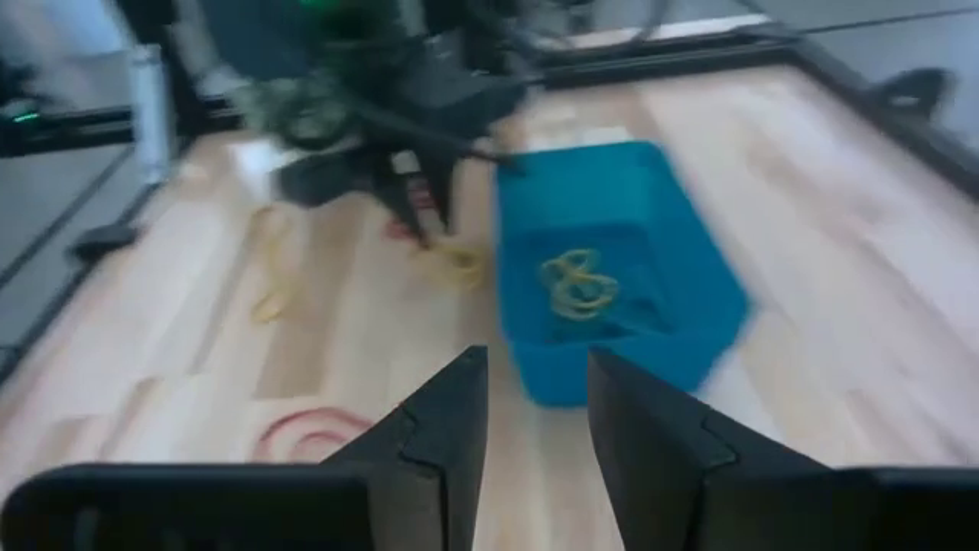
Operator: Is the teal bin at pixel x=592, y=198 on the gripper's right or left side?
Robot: Right.
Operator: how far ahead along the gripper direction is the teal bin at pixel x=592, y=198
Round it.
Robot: ~30 centimeters.
